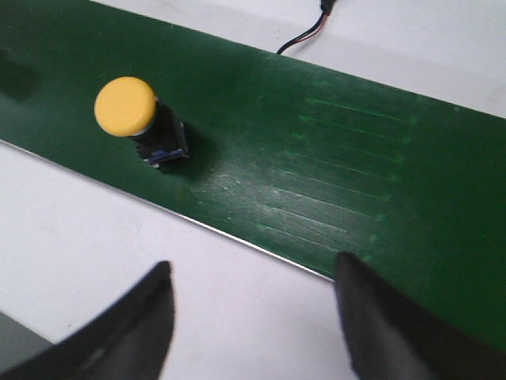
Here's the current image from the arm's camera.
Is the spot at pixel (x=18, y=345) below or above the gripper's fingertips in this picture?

below

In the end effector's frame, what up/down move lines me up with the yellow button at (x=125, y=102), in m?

0.033 up

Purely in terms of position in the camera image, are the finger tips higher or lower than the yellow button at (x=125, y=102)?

lower

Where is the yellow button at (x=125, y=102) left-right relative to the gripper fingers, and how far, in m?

0.079 left

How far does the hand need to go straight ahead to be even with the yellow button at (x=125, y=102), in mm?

137

